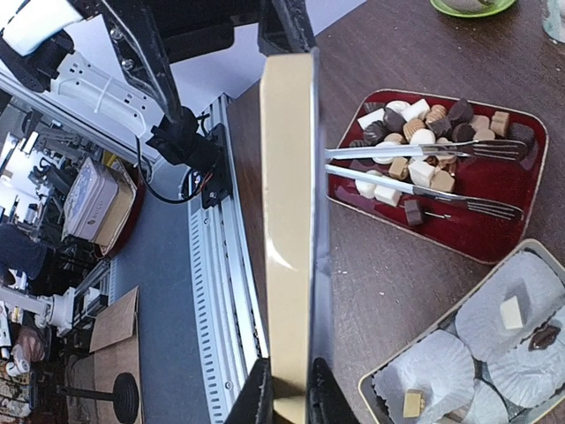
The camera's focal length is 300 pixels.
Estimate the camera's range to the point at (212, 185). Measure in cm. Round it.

53 centimetres

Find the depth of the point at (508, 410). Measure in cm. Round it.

16 centimetres

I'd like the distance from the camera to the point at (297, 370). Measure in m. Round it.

0.07 metres

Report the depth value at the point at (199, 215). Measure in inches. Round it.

21 inches

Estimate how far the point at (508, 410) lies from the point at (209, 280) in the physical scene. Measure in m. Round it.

0.42 metres

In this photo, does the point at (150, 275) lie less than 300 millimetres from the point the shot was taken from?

no

